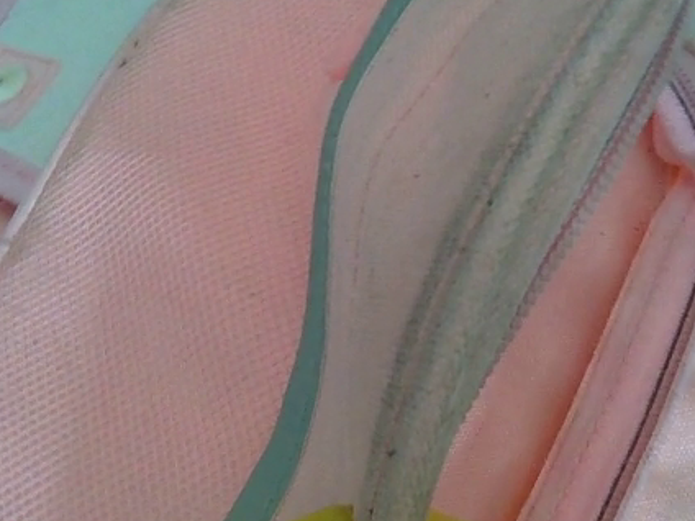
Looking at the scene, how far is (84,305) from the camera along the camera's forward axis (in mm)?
164

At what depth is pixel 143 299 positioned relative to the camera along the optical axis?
16.5cm

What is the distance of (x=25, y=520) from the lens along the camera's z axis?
14.5 centimetres

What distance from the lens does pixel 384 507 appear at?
0.226 feet

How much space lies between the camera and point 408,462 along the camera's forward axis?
70 millimetres
